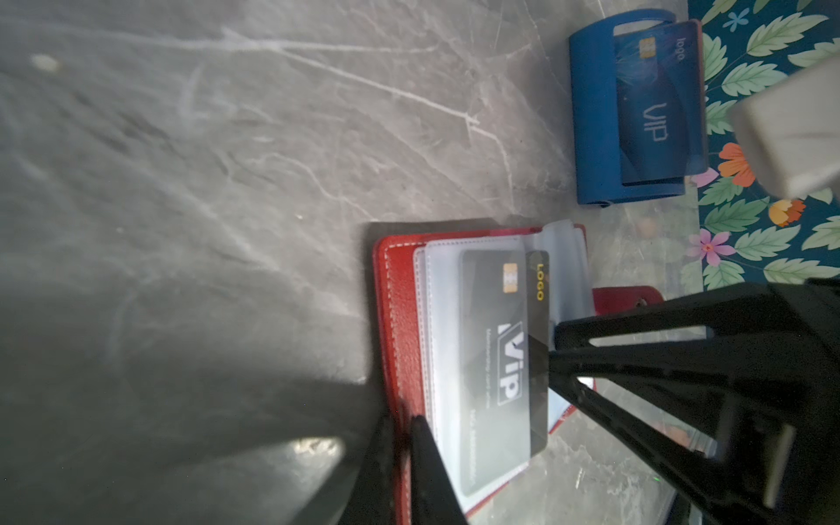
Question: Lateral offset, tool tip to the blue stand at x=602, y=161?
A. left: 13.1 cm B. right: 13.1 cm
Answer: B.

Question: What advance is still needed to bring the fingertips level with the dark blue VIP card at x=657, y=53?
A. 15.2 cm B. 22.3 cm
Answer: A.

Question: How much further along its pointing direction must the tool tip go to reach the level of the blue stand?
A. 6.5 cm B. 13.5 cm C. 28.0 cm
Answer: B.

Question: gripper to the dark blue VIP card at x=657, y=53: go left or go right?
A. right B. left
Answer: A.

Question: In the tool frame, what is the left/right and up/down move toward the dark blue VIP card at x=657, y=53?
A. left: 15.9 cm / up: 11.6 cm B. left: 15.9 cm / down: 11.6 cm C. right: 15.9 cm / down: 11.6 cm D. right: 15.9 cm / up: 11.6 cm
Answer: D.

